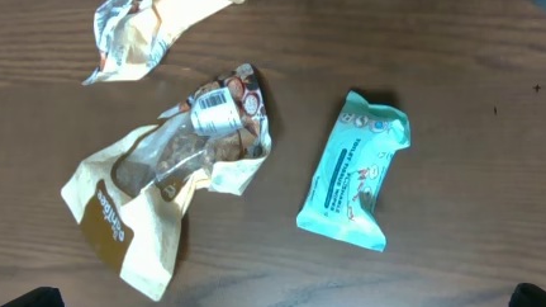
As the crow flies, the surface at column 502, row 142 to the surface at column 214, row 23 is 28 centimeters.
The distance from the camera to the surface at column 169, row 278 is 35 centimeters.
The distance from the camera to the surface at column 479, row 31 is 37 centimeters.
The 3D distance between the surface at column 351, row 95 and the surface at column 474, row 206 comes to 14 centimeters.
